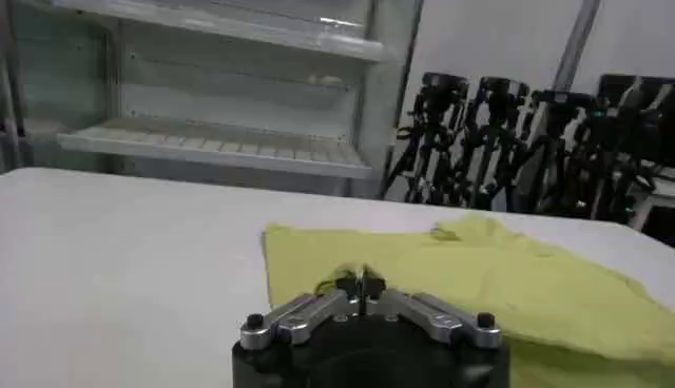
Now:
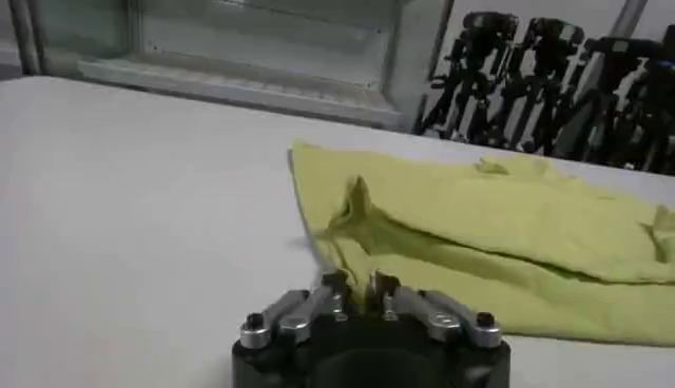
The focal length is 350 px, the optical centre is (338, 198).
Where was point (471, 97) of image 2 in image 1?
[434, 150]
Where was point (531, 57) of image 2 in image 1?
[484, 109]
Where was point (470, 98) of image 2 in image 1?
[433, 151]
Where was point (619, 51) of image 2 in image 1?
[560, 101]
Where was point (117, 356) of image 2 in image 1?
out of view
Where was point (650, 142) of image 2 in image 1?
[596, 181]
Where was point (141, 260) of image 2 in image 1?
[132, 368]
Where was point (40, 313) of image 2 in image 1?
out of view
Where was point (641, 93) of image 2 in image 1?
[585, 136]
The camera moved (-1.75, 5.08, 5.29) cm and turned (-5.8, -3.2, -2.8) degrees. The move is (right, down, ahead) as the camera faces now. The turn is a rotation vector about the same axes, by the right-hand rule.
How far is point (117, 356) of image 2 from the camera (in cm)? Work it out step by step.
In image 1: out of view, so can't triangulate
Depth ≈ 15.8 cm
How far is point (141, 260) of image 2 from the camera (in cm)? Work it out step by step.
In image 1: (132, 368)
Lens distortion: small
Corrected for the turn = (132, 368) rotated by (5.8, 3.2, 2.8) degrees = (158, 313)
Parallax in y = 313 - 260 = 53 px
Pixels from centre = 313 - 198 = 115 px
Depth = (focal length · move down - pixels from centre · move ahead) / parallax = (350 · 5.08 - 115 · 5.29) / 53 = (1778 - 608.35) / 53 = 1169.65 / 53 = 22.1 cm
